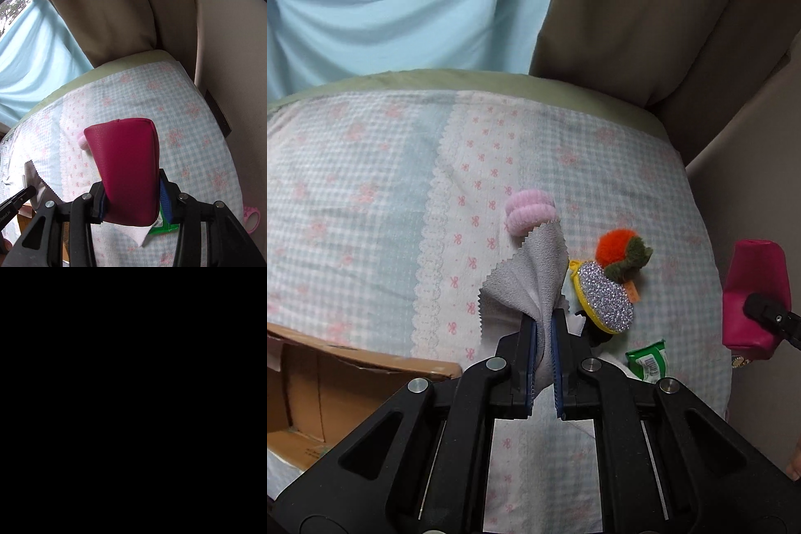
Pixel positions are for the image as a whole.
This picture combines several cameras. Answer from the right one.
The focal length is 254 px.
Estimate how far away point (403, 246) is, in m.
0.319
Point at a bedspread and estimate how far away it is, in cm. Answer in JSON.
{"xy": [338, 206], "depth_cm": 30.6}
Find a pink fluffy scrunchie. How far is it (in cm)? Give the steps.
Location: (529, 212)
Edges: (505, 221), (552, 198)
Size in pixels = √((552 - 505)² + (221 - 198)²) = 52 px
Real size ≈ 7.1 cm
Depth = focal length · real size / size in pixels = 254 · 7.1 / 52 = 34.7 cm
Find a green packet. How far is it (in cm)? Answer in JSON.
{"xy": [648, 362], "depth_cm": 30.0}
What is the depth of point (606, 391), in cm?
6.1
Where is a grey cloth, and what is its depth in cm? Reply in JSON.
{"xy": [531, 275], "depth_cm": 11.8}
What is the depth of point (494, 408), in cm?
6.1
